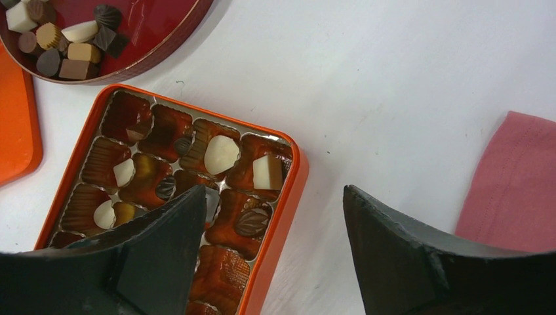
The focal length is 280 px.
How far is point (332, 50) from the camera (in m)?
0.256
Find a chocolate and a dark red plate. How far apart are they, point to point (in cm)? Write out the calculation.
Chocolate: at (78, 69), depth ≈ 29.9 cm
Dark red plate: at (160, 22), depth ≈ 30.2 cm
Difference in the image plane ≈ 10.1 cm
Depth difference = 30.2 − 29.9 = 0.3 cm
Total distance = √(difference in the image plane² + depth difference²) = √(10.1² + 0.3²) = 10.1 cm
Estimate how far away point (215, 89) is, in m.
0.278
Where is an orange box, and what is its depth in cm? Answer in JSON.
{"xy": [284, 205], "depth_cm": 19.7}
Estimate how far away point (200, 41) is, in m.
0.291
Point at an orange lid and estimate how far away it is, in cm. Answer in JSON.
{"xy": [19, 132], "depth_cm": 32.5}
